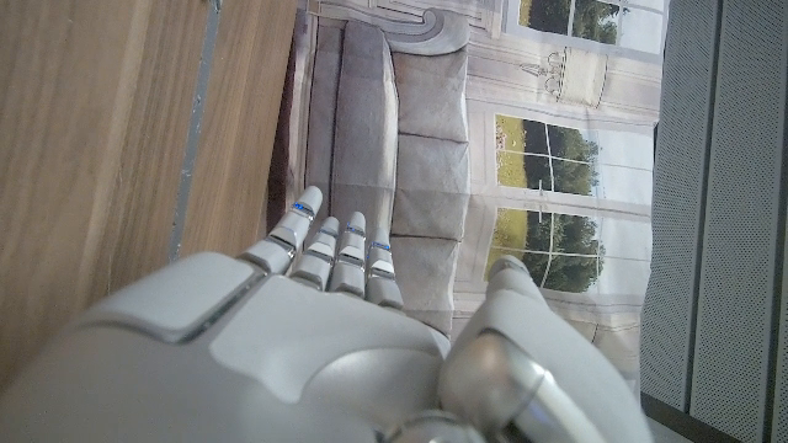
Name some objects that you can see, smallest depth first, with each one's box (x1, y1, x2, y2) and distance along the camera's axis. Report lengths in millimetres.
- printed fabric backdrop: [453, 0, 666, 394], 590 mm
- grey perforated panel: [641, 1, 717, 410], 1193 mm

